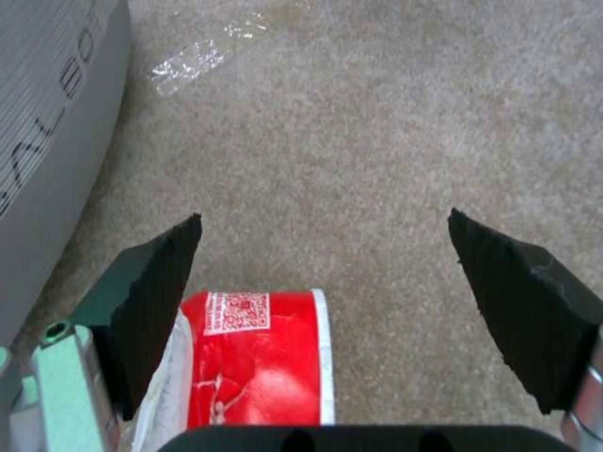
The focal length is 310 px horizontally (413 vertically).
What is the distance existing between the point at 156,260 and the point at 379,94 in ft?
0.793

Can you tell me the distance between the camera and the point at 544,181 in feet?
0.773

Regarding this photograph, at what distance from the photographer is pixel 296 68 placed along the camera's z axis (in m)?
0.300

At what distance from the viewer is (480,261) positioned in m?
0.105

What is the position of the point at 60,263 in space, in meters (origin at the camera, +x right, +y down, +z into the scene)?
(-0.171, 0.021, 0.216)

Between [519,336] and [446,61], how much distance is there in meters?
0.267

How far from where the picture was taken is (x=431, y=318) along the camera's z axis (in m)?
0.192

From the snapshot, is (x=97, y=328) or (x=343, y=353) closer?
(x=97, y=328)

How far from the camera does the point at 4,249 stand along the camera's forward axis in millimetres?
152

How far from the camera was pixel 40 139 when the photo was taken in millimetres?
165

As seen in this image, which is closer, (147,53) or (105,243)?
(105,243)

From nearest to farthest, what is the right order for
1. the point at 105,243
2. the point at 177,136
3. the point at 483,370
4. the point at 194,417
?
the point at 194,417, the point at 483,370, the point at 105,243, the point at 177,136

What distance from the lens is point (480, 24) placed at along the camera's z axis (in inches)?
12.64

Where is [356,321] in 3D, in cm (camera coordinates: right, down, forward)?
(3.4, 4.6, 19.2)

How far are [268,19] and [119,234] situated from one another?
0.741 ft

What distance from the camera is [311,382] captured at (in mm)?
156

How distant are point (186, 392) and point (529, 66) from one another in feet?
1.168

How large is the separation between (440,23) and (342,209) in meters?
0.211

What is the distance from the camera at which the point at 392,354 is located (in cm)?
18.3

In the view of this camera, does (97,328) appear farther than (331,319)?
No

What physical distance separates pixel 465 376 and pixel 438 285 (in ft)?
0.144

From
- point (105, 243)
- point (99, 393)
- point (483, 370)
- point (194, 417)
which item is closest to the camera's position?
point (99, 393)

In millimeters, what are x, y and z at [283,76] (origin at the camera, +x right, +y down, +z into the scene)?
(-18, -107, 296)
